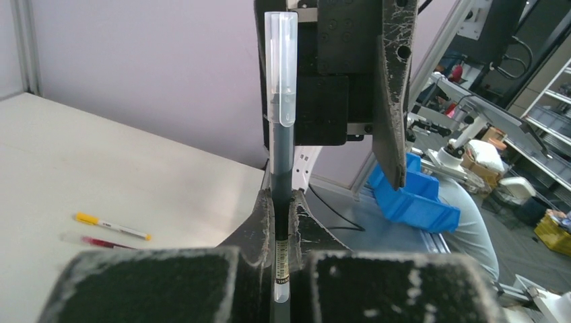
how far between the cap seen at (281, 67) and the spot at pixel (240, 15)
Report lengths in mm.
roughly 708 mm
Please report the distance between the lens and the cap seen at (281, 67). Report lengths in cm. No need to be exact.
Depth: 11 cm.
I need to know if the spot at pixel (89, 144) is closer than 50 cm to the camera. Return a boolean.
False
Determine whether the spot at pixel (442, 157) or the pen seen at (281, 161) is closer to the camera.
The pen seen at (281, 161), it seems.
